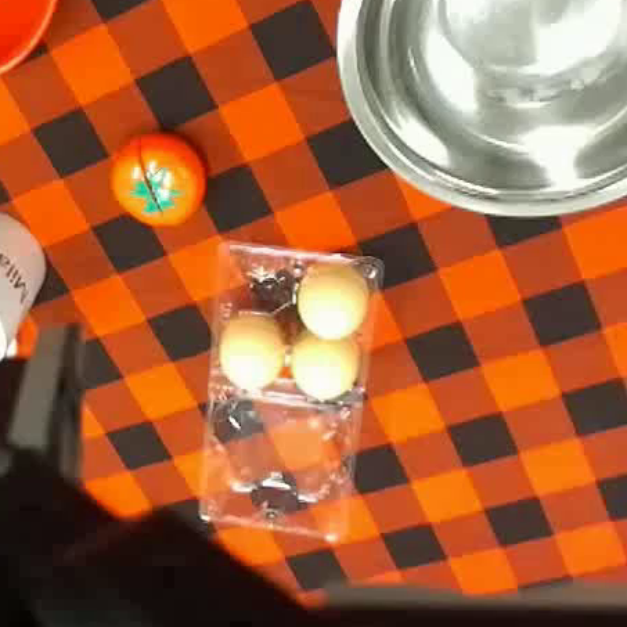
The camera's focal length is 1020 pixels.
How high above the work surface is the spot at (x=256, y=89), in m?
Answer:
0.000 m.
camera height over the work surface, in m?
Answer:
0.596 m.
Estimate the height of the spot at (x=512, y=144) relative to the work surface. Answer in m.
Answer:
0.034 m.
